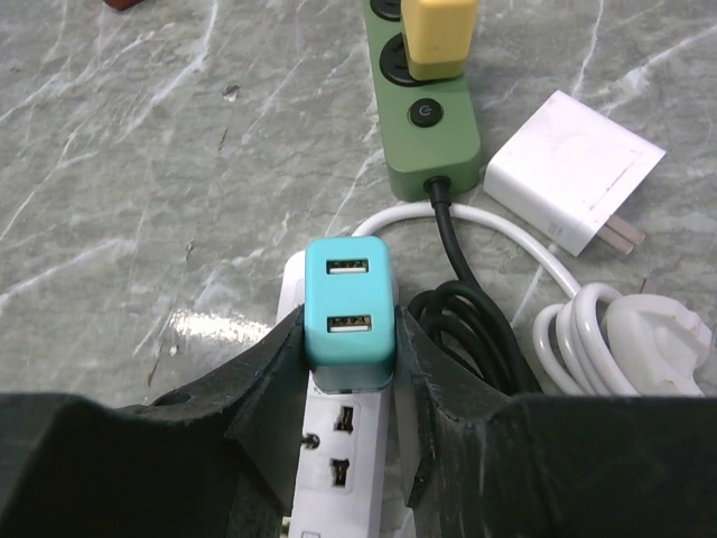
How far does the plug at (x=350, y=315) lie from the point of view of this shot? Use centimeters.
Its depth is about 12.8 cm.

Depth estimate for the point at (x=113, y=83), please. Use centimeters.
Maybe 29.7 cm.

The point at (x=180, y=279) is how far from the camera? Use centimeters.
Its depth is about 24.0 cm.

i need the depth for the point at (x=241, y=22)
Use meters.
0.296 m or so.

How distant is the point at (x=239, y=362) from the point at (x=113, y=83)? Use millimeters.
Somewhere around 286 mm.

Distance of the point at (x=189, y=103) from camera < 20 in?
yes

